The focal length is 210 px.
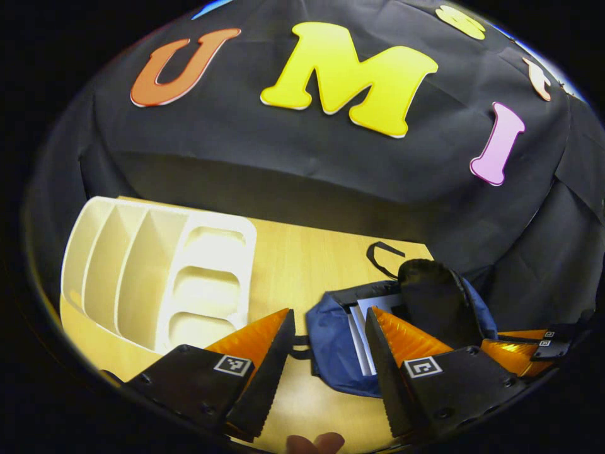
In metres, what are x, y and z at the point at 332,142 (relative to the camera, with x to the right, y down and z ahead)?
(0.059, -0.213, 0.403)

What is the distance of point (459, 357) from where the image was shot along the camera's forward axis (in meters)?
0.049

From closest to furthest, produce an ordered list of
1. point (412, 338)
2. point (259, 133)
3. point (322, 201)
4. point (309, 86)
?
point (412, 338), point (309, 86), point (259, 133), point (322, 201)

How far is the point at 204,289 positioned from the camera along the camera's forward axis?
0.672 feet

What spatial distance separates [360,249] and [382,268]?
0.093 meters

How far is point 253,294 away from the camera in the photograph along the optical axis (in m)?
0.376

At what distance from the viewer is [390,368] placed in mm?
64

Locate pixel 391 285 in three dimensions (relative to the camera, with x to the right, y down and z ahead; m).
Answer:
(0.184, 0.142, 0.377)

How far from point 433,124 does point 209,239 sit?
0.531 meters

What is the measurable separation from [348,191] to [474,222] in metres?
0.488

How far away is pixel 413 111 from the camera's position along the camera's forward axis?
0.330 metres

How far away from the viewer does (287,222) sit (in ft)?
1.848

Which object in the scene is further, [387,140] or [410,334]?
[387,140]

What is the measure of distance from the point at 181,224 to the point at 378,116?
44.6 centimetres

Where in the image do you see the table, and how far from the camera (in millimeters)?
(300, 265), 469 millimeters

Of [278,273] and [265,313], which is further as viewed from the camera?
[278,273]

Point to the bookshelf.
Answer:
(155,277)

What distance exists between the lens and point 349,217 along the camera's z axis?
55.0cm

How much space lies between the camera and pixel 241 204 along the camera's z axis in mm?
514
